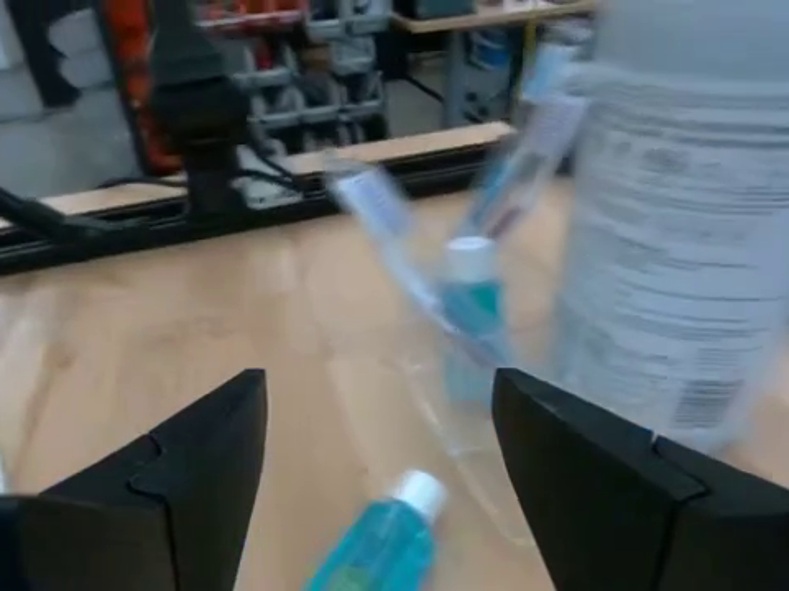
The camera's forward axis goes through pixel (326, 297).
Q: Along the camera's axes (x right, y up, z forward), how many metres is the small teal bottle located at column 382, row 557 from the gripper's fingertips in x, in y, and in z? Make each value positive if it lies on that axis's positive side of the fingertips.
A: (0.012, -0.091, 0.114)
